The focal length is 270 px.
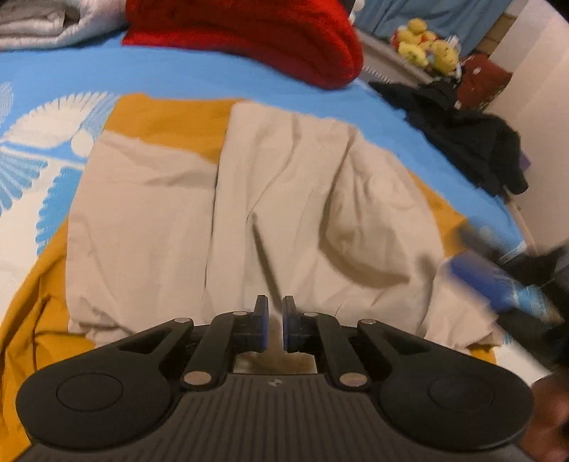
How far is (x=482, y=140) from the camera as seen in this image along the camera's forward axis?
0.656m

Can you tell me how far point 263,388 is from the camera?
0.057 meters

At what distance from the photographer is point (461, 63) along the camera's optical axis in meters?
0.991

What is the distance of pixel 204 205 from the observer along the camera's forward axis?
20.0cm

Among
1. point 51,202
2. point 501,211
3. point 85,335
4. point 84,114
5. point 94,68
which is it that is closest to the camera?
point 85,335

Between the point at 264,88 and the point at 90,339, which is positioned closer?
the point at 90,339

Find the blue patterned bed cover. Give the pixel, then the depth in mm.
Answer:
(177,78), 352 mm

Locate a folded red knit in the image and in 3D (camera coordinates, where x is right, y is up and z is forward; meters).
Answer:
(248, 32), at (-0.061, 0.419, 0.419)

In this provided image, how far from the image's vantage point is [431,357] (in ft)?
0.205

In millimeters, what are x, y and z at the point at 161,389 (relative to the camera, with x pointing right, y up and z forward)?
(-28, -37, 52)

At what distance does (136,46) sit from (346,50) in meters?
0.444

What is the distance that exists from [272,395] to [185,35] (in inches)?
23.88

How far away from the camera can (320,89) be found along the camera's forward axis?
531 millimetres

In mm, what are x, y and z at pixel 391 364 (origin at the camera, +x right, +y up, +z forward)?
(31, -36, 63)

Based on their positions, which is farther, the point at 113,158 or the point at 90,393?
the point at 113,158

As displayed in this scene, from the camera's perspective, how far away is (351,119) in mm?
493

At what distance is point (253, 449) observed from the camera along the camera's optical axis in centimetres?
3.8

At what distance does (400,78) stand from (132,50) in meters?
1.060

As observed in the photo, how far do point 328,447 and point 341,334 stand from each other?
50 millimetres
